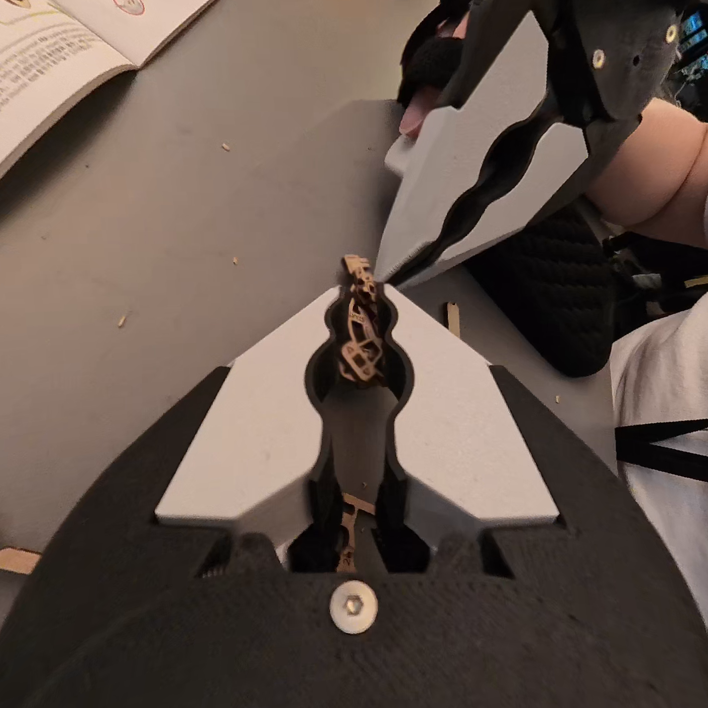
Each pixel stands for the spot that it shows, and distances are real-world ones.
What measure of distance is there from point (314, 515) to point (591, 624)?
1.82 inches

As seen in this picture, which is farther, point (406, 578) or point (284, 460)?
point (284, 460)

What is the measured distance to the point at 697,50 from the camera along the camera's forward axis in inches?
125.34

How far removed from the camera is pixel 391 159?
0.175 m

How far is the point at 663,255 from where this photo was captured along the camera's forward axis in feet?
5.073

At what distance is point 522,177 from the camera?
15.0cm

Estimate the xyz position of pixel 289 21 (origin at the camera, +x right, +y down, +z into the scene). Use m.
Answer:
(-0.031, -0.162, 0.185)

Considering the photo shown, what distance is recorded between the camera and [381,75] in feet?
0.715

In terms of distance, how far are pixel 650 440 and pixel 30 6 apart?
0.360m

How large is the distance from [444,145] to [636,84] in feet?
0.302

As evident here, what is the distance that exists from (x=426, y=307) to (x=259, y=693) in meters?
0.168

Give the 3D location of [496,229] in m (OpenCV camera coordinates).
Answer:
(0.057, -0.050, 0.155)

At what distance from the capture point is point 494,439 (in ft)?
0.254

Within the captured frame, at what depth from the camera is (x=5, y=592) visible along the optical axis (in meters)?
0.096

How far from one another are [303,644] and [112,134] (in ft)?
0.489

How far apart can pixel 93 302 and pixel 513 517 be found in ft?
0.389

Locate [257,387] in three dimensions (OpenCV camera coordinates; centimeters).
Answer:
(-2.1, 0.7, 9.1)

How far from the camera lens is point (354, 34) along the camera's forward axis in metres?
0.212

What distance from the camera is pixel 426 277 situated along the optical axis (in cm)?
15.9
